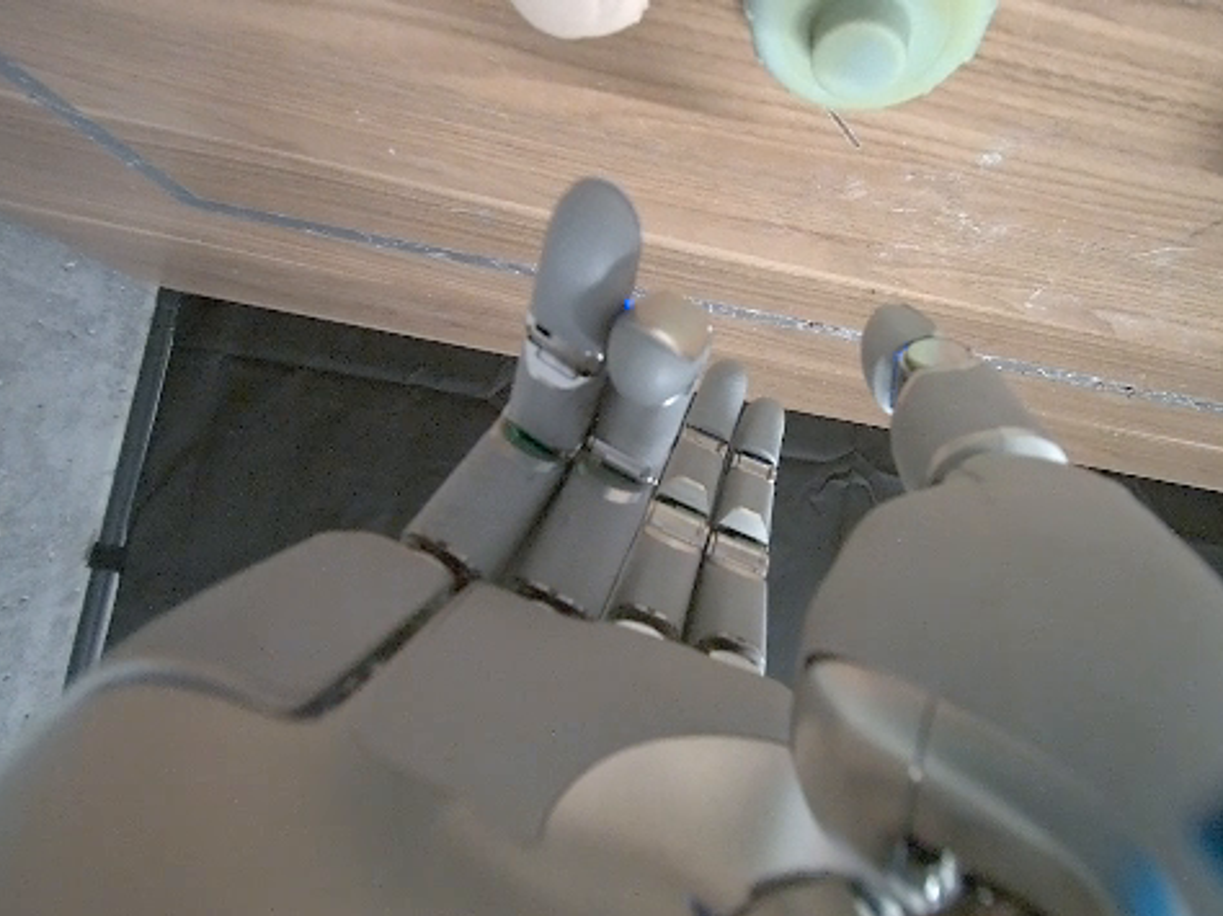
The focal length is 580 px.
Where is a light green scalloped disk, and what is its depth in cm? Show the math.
Position in the image: (863, 52)
Opposite edges: (759, 55), (974, 55)
Size in pixels = 974 - 759 = 215 px
Real size ≈ 5.7 cm
Depth = focal length × real size / size in pixels = 580 × 5.7 / 215 = 15.4 cm
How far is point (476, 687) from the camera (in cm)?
6.2
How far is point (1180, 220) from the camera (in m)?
0.23
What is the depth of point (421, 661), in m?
0.06
